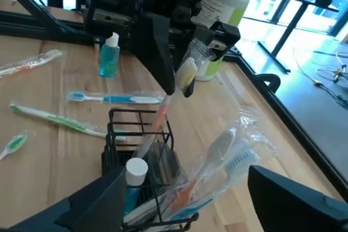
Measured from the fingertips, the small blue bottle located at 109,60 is 42.8 centimetres away.
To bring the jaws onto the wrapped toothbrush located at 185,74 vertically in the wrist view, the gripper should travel 2.5 centimetres up.
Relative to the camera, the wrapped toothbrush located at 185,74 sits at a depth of 24.5 centimetres.
